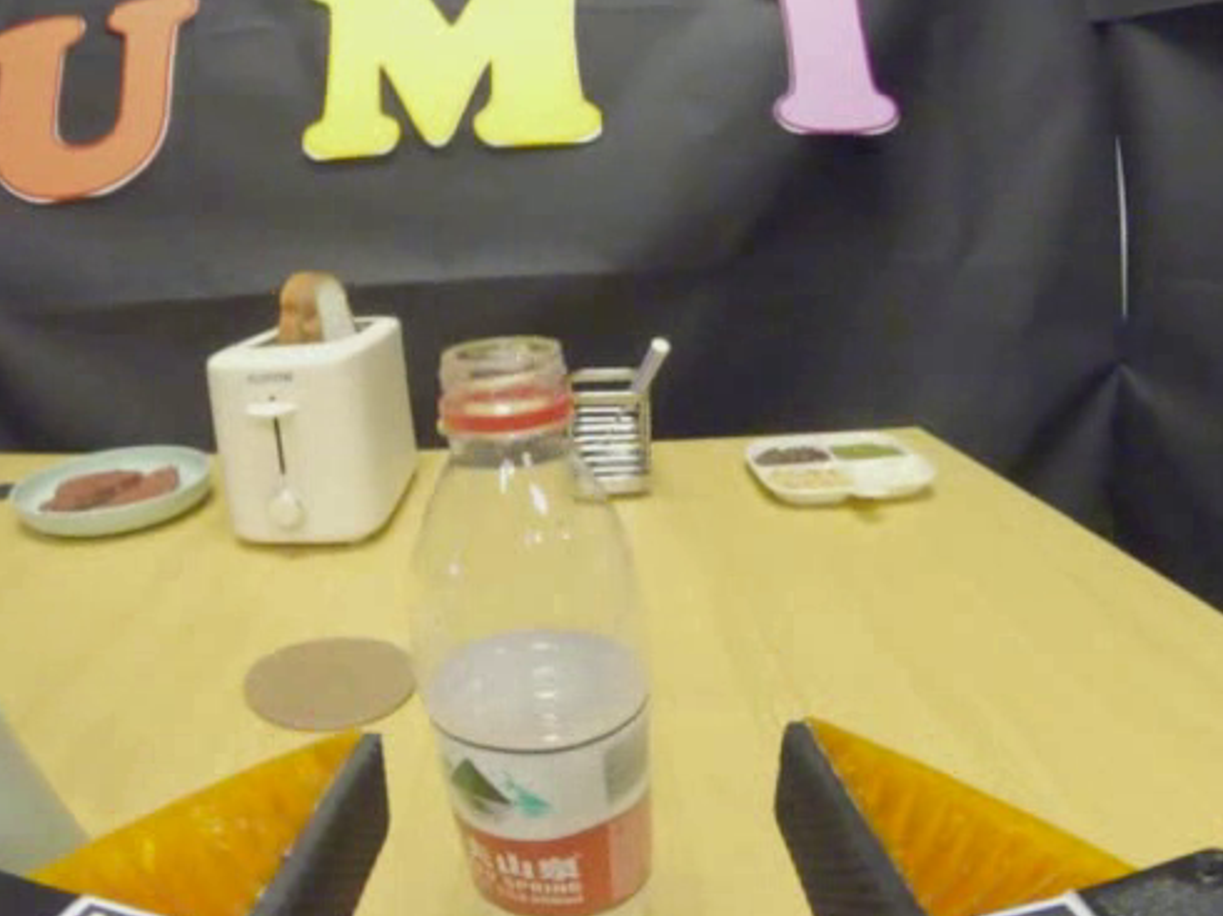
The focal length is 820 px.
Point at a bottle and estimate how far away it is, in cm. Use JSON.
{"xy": [525, 615], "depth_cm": 17.6}
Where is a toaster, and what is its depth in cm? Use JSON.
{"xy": [305, 398], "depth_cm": 52.4}
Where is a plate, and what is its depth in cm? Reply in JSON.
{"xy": [814, 465], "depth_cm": 65.3}
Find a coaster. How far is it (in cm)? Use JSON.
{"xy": [325, 685], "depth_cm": 37.5}
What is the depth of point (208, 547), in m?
0.542
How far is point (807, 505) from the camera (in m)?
0.591
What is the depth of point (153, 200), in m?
0.836
